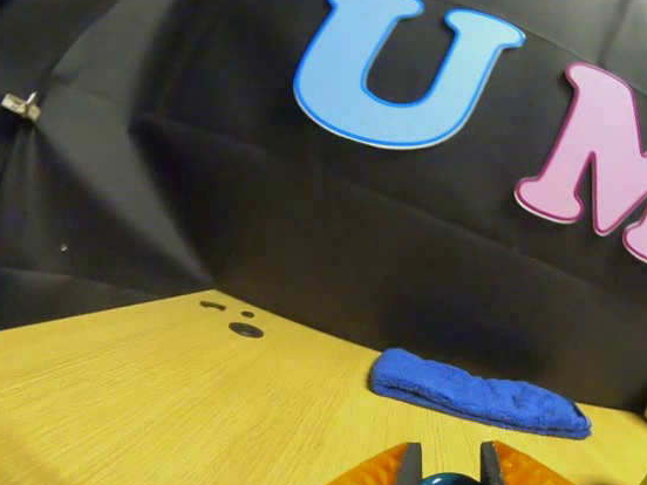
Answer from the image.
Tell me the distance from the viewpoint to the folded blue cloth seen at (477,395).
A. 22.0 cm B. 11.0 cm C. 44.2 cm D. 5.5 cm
C
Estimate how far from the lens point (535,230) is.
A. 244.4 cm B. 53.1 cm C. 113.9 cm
B
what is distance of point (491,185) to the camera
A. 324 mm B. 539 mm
B
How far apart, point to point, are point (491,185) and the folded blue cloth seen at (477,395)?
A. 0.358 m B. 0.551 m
A
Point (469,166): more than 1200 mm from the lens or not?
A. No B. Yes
A
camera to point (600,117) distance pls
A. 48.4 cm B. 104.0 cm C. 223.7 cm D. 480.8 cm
A
